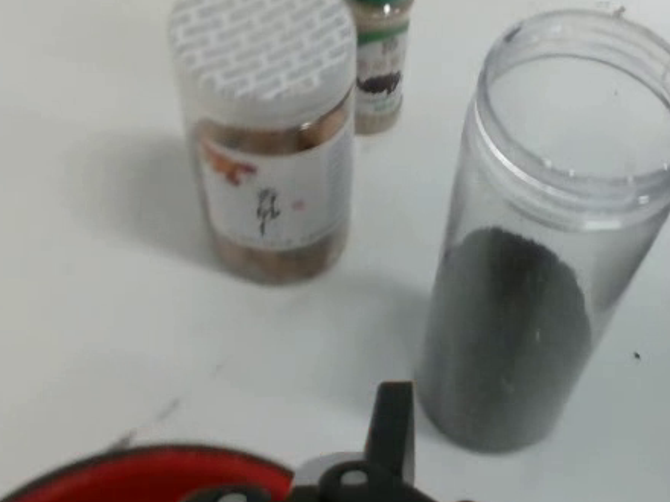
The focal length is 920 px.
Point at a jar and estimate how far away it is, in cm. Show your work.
Pixel: (261, 35)
Opposite edges: (186, 123), (352, 123)
Size in pixels = 352 - 186 = 166 px
Real size: about 5.8 cm
Depth = focal length * real size / size in pixels = 920 * 5.8 / 166 = 32.1 cm
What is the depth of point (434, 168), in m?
0.448
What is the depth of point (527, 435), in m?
0.367
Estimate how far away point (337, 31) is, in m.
0.322
